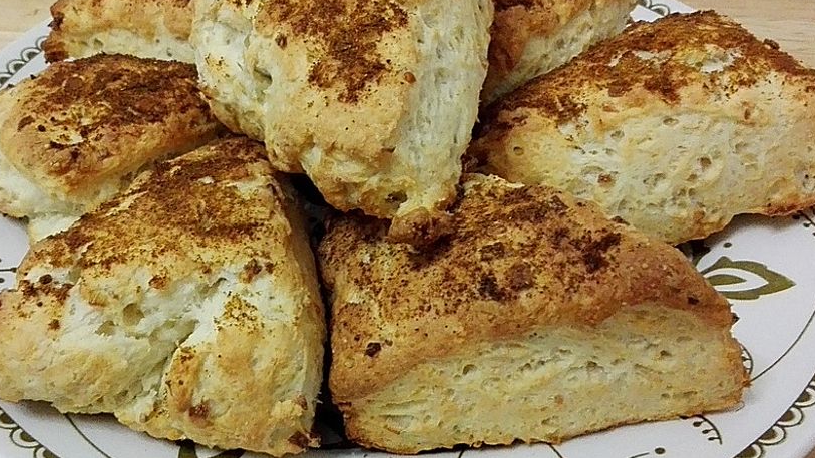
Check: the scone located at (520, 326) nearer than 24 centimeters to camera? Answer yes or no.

no

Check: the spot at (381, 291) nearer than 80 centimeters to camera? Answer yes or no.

yes

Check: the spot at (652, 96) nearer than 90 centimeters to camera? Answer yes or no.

yes

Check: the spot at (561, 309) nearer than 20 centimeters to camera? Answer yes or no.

no

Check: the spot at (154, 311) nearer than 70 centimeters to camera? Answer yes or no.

yes

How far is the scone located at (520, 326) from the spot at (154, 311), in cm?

8.7

